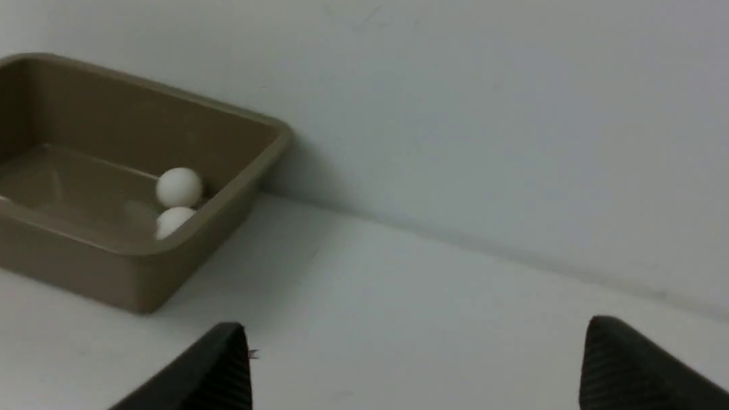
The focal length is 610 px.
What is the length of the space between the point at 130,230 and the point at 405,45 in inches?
11.63

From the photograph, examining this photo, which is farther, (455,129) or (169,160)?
(169,160)

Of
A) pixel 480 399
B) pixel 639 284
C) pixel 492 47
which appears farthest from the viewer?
pixel 639 284

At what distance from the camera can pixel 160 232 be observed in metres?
0.536

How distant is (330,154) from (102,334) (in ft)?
0.886

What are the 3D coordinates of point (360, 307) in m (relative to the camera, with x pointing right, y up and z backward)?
(-0.003, -0.087, -0.522)

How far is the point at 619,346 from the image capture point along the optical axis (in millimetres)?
100

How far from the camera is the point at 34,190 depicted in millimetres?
596

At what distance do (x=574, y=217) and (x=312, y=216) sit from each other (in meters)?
0.258

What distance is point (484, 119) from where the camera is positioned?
22.01 inches

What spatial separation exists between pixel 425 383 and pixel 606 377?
37.3 cm

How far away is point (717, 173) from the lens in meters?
0.523

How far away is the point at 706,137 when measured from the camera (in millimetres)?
508

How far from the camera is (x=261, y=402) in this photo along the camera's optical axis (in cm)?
43.7

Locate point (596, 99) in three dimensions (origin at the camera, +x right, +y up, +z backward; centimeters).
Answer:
(19.9, 9.0, -51.8)

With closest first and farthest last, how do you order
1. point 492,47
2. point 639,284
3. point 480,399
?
point 480,399 → point 492,47 → point 639,284

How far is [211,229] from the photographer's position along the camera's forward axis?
0.516 meters

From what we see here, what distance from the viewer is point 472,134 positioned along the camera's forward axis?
57.1 centimetres

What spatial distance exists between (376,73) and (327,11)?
6.9cm

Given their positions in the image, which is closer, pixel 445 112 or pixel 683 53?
pixel 683 53

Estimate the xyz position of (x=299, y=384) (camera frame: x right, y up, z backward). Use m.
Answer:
(-0.047, -0.131, -0.452)

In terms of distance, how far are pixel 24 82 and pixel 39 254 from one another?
20.6 cm

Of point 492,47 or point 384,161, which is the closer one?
point 492,47
